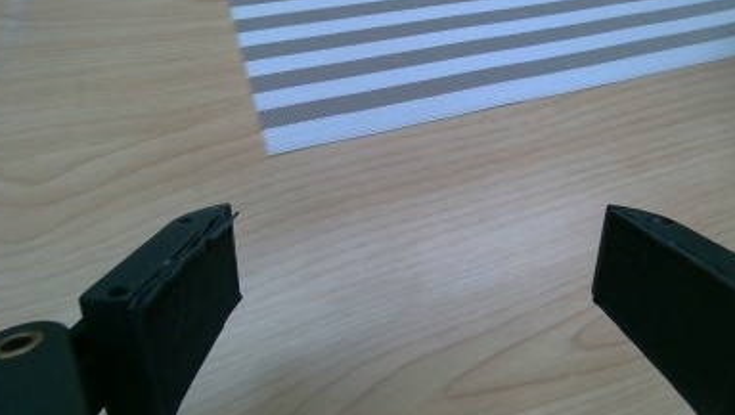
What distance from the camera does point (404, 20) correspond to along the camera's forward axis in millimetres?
228

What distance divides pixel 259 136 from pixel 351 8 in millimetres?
103

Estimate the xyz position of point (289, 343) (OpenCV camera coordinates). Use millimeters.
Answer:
(-25, 45, 138)

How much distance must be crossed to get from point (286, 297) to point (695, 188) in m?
0.18

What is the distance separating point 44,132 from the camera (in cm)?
17.4

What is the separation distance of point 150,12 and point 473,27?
0.569 ft

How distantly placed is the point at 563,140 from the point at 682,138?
0.207 ft

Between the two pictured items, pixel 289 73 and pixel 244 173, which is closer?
pixel 244 173

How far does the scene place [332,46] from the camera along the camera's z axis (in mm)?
213

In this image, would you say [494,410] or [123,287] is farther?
[494,410]

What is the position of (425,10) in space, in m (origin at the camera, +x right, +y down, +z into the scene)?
(0.034, -0.113, 0.235)

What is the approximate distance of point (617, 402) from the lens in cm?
13.3

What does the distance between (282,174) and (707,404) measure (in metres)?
0.14

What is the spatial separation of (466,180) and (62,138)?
6.62 inches

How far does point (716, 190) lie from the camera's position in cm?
18.2

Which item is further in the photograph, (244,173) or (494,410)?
(244,173)

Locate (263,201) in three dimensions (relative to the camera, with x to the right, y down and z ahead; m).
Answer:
(-0.041, -0.002, 0.164)

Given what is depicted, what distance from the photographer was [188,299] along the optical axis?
0.07 meters

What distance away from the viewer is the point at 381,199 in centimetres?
16.7

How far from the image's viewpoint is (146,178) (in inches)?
6.52

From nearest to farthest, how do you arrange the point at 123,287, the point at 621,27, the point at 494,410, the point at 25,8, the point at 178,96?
the point at 123,287, the point at 494,410, the point at 178,96, the point at 25,8, the point at 621,27

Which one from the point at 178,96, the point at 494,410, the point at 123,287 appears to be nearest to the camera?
the point at 123,287

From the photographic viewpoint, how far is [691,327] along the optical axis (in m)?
0.07
